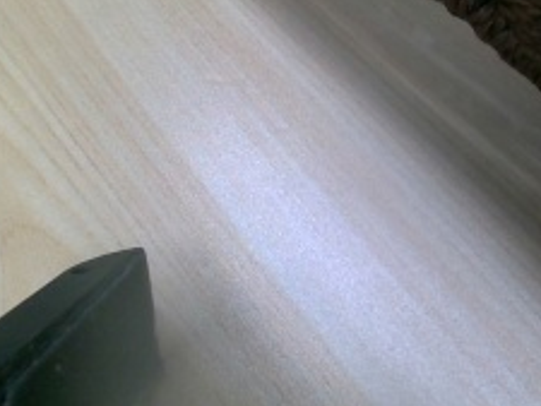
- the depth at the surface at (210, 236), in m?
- Roughly 0.112 m
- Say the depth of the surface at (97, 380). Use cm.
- Roughly 7.3 cm
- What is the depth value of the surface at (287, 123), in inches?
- Roughly 4.8 in
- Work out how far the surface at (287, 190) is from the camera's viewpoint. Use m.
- Roughly 0.114 m
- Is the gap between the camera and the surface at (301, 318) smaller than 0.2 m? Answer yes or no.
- Yes
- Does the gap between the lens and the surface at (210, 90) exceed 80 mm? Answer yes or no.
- Yes
